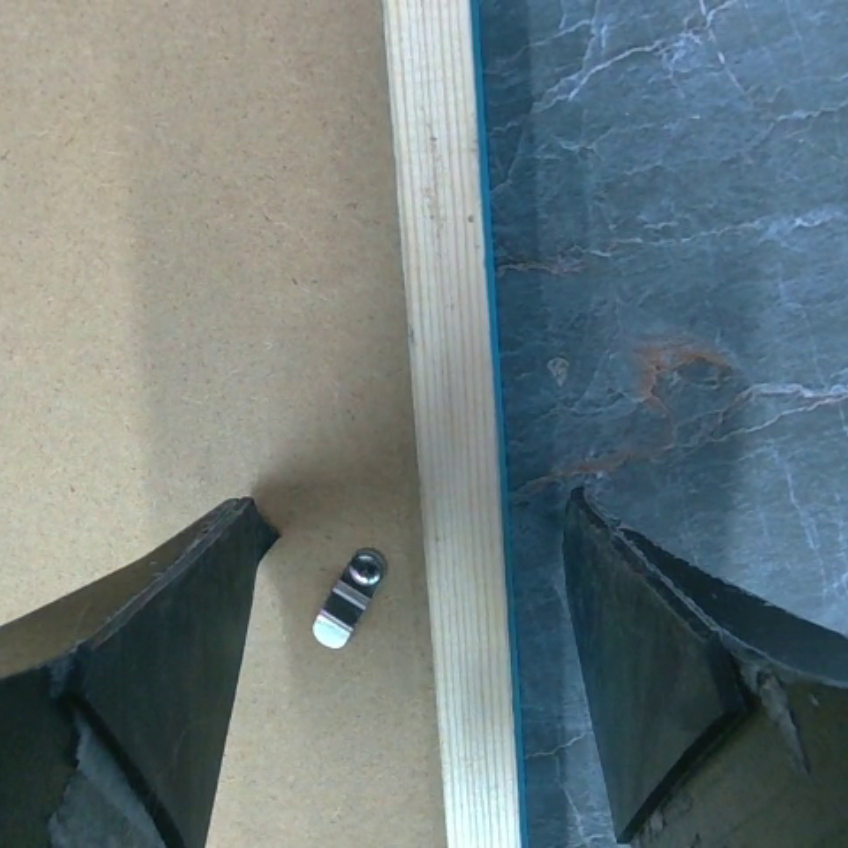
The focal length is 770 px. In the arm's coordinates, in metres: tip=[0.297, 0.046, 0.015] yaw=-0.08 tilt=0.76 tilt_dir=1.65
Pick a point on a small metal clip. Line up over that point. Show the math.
Small metal clip: at (361, 578)
Spot straight below the gripper: (409, 511)
Gap right in the picture ≈ -0.010 m
Gap up in the picture ≈ -0.014 m
Picture right, in the arm's axes = (cos(yaw), sin(yaw)) = (cos(-0.08), sin(-0.08)) = (0.997, -0.080)
Picture up, in the arm's axes = (-sin(yaw), cos(yaw)) = (0.080, 0.997)
Move = gap right × picture right + gap up × picture up = -0.010 × (0.997, -0.080) + (-0.014) × (0.080, 0.997) = (-0.011, -0.013) m
New position = tip + move = (0.297, 0.046) + (-0.011, -0.013) = (0.286, 0.033) m
Length of the move = √((-0.011)² + (-0.013)²) = 0.017 m
Lined up before the move (within 0.02 m)? 0.017 < 0.02, so yes
